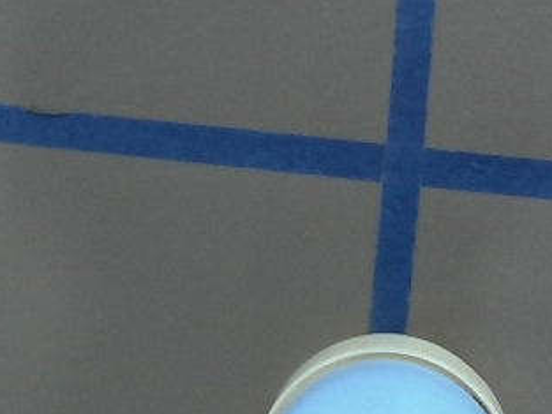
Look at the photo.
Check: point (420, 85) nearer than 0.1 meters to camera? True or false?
False
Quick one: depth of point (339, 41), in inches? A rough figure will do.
8 inches
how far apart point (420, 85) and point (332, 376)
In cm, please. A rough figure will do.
8 centimeters
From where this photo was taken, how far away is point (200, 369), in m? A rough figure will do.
0.22 meters
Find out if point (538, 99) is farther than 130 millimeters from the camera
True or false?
True
